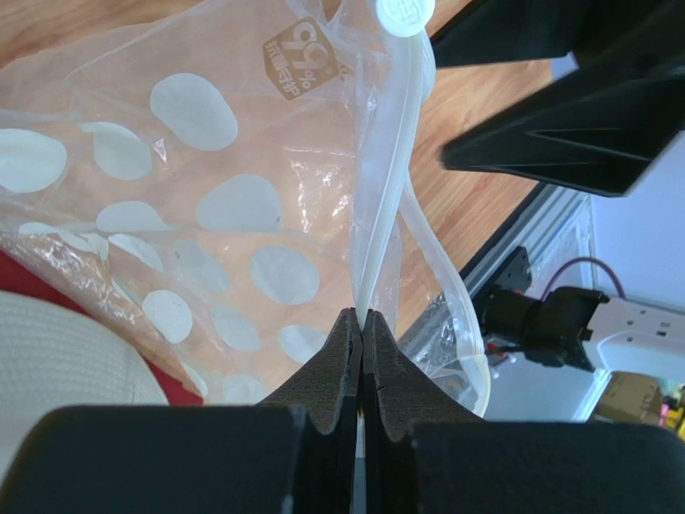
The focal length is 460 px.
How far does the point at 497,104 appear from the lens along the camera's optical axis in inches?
20.79

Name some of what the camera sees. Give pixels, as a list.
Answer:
- zipper (389, 183)

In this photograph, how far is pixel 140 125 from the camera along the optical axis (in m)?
0.281

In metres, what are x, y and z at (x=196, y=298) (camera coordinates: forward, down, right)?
(0.308, 0.027, -0.095)

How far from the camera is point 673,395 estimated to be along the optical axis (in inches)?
140.28

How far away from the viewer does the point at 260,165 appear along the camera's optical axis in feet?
1.015

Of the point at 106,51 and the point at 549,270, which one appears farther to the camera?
the point at 549,270

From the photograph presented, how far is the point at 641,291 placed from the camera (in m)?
0.808

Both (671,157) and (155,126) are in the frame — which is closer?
(155,126)

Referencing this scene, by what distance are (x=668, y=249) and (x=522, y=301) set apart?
359 millimetres

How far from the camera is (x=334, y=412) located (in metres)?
0.072

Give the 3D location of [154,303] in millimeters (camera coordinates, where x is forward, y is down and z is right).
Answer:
(297, 30, -118)

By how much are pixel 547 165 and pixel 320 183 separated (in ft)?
0.500

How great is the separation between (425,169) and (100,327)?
1.066 ft

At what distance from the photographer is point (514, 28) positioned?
0.222 metres

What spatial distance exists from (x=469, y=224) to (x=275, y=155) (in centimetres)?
30.3

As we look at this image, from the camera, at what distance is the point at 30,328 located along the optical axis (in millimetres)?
246

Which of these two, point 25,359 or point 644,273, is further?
point 644,273
